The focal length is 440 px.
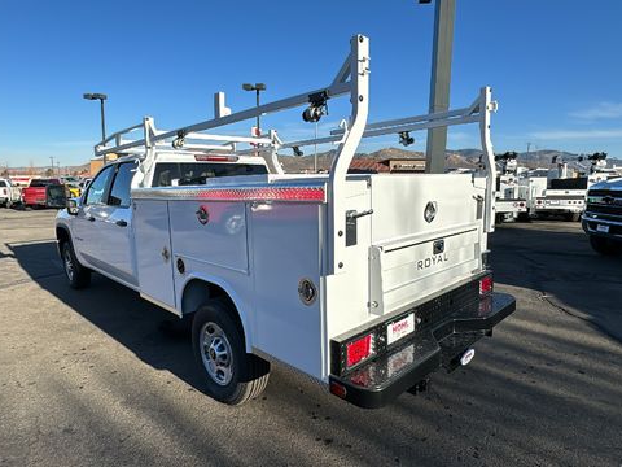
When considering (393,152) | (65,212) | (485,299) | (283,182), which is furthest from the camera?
(393,152)

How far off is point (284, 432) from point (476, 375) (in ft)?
5.82

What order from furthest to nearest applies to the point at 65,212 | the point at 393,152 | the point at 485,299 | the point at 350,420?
the point at 393,152 → the point at 65,212 → the point at 485,299 → the point at 350,420

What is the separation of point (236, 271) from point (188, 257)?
0.67m

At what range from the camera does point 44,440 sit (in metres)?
2.91

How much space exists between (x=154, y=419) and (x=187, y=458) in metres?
0.56

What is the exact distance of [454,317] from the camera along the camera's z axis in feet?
10.9

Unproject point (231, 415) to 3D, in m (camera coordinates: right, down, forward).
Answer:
(-0.58, 1.32, 3.18)

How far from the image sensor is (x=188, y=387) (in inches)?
142

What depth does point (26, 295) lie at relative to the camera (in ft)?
21.3

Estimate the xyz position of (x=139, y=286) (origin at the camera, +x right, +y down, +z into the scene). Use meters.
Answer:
(-1.72, 0.52, 4.33)

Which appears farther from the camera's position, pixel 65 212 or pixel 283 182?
pixel 65 212

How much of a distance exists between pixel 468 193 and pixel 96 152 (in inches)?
186

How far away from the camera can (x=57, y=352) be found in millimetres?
4374

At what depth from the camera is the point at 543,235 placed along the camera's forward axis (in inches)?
497

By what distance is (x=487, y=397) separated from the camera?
3406 millimetres

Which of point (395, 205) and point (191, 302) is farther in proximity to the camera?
point (191, 302)

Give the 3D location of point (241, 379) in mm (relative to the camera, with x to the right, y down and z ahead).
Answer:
(-492, 1030, 3086)

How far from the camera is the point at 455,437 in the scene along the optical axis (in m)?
2.90

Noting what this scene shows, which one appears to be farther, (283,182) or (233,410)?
(233,410)

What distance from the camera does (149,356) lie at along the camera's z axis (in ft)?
13.9

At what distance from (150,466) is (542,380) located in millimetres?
3074

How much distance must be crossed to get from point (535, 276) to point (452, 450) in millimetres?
5421
